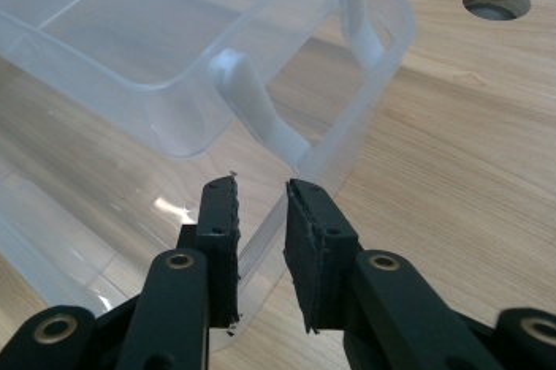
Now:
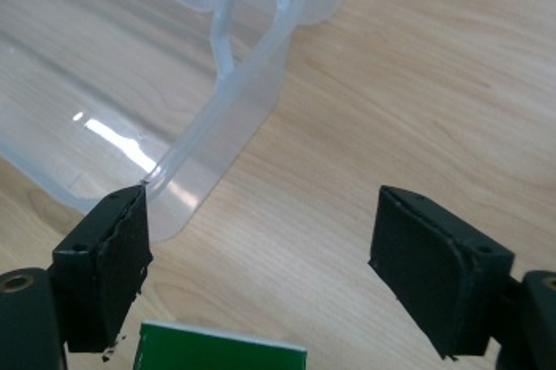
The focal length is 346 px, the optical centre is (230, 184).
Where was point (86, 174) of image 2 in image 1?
[121, 256]
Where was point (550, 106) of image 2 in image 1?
out of view
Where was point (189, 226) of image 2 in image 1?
[252, 330]
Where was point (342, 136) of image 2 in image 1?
[448, 204]
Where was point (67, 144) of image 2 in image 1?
[101, 218]
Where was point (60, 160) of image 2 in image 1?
[92, 238]
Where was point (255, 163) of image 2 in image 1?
hidden
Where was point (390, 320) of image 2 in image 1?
out of view
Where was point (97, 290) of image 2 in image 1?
on the gripper
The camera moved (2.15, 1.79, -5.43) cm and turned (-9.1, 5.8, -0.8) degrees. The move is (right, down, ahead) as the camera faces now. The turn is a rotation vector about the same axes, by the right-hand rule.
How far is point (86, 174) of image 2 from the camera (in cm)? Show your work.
In image 1: (121, 256)
Lens distortion: small
Corrected for the turn = (121, 256) rotated by (9.1, -5.8, 0.8) degrees = (83, 200)
Parallax in y = 200 - 174 = 26 px
Pixels from centre = 200 - 184 = 16 px
Depth = (focal length * move down - pixels from centre * move ahead) / parallax = (346 * 1.79 - 16 * (-5.43)) / 26 = (619.34 - (-86.88)) / 26 = 706.22 / 26 = 27.2 cm
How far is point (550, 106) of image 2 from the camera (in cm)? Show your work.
In image 1: out of view, so can't triangulate
Depth ~ 27.7 cm
